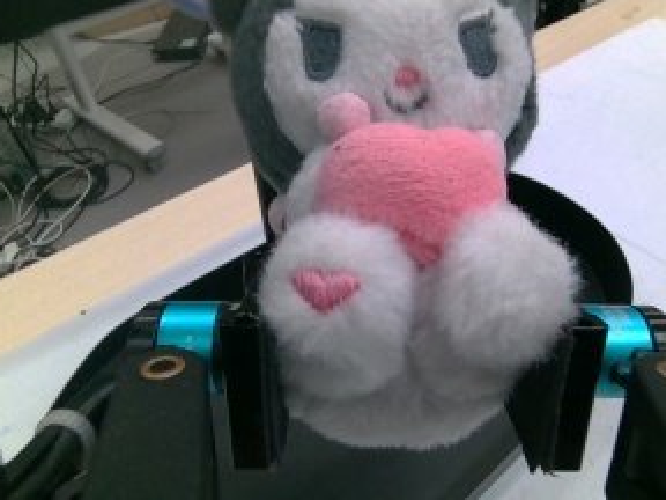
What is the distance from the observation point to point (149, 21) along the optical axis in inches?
89.22

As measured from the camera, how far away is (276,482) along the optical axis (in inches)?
8.29

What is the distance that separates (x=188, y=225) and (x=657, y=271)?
29.5 cm

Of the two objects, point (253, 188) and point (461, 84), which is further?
point (253, 188)

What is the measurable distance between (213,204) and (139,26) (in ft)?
7.36

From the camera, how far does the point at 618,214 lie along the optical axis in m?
0.31

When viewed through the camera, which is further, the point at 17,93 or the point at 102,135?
the point at 17,93

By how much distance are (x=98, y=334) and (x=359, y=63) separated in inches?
10.10

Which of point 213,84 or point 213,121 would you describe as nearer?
point 213,121

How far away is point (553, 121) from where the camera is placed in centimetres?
38.9

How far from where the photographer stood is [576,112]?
39.5cm

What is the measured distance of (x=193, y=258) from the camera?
32.9 cm

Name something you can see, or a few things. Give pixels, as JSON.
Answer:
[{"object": "toy", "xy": [408, 214]}]

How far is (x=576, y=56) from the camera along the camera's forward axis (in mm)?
461

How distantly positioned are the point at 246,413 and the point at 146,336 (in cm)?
2.1

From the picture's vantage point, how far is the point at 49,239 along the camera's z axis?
128.8 centimetres

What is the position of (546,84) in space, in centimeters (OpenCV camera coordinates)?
(18.4, -14.2, 42.8)

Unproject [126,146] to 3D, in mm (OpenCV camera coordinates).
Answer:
(-611, -304, 1497)
